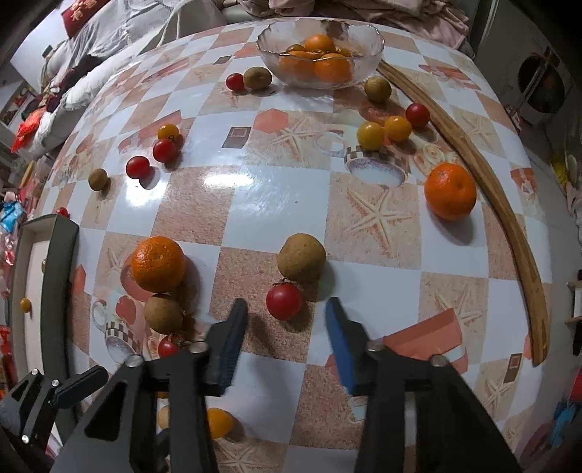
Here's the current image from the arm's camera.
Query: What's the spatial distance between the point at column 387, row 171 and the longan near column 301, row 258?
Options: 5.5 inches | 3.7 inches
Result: 3.7 inches
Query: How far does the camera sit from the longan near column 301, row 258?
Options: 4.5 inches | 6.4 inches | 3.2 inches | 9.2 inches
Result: 4.5 inches
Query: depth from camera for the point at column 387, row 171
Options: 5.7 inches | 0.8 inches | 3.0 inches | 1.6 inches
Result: 5.7 inches
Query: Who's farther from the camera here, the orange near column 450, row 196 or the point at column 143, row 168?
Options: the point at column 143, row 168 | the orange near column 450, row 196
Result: the point at column 143, row 168
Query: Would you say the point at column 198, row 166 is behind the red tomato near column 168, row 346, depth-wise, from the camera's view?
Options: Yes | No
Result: Yes
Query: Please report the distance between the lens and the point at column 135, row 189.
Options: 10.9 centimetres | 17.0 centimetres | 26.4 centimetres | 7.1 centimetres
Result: 17.0 centimetres
